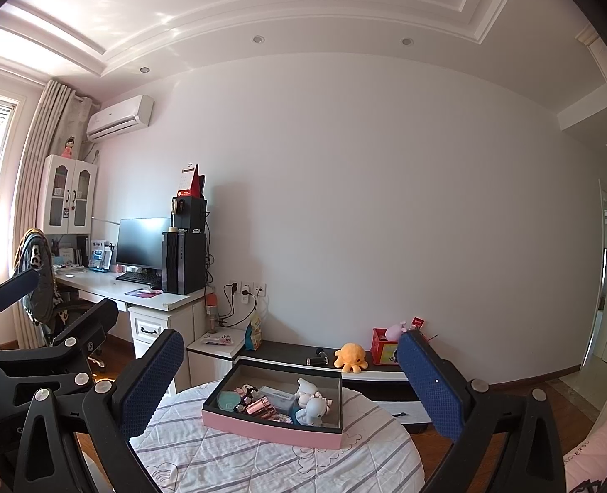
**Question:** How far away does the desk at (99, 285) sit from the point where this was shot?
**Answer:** Approx. 1324 millimeters.

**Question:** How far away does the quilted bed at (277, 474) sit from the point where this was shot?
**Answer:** Approx. 306 millimeters.

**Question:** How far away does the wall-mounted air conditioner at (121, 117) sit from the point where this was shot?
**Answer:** Approx. 1640 millimeters.

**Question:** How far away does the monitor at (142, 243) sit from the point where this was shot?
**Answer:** Approx. 1603 millimeters.

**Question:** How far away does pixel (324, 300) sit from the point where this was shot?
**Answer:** Approx. 1622 millimeters.

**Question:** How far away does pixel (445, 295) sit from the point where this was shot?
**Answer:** Approx. 1536 millimeters.

